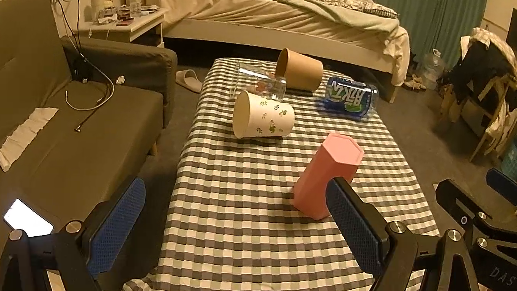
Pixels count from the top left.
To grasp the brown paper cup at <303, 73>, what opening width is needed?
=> roughly 7.5 centimeters
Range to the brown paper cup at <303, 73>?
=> roughly 46.6 centimeters
